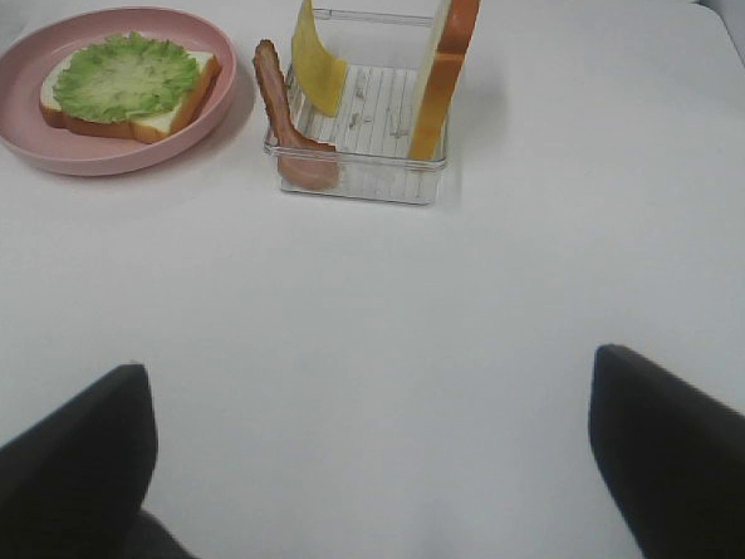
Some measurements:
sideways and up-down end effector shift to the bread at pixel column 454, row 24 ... 2.6 inches to the right, then 2.1 inches up
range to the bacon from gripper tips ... 13.9 inches
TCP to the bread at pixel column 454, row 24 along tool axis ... 13.1 inches
